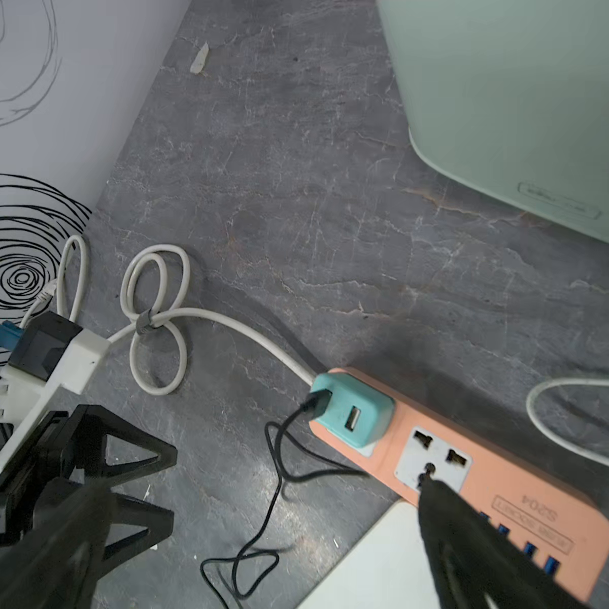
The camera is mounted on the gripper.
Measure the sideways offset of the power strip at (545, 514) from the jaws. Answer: 14.1 cm right
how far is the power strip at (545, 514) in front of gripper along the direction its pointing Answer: Around 4.9 cm
